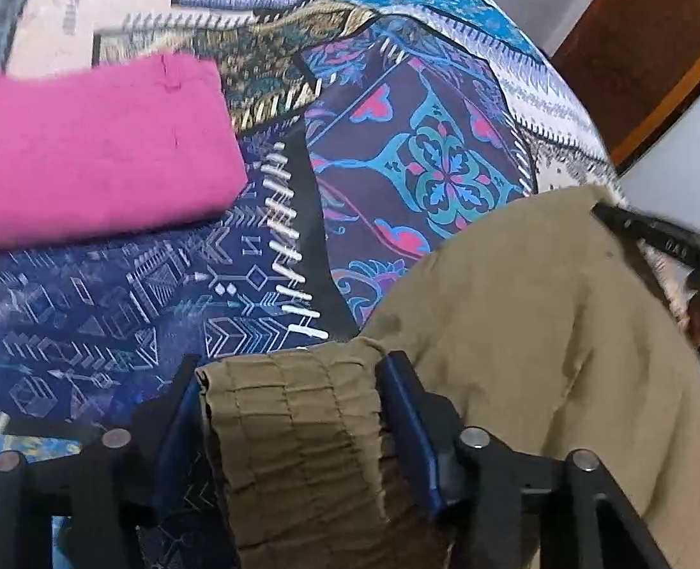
the patchwork bedcover at (428, 159) depth value: 0.220 meters
point-to-point distance the gathered elastic waistband at (301, 428)–the spot at (154, 11): 0.380 meters
the patchwork bedcover at (428, 159) ↔ the folded pink garment at (52, 159) distance: 0.213 meters
camera depth of the spot at (432, 191): 0.215 meters
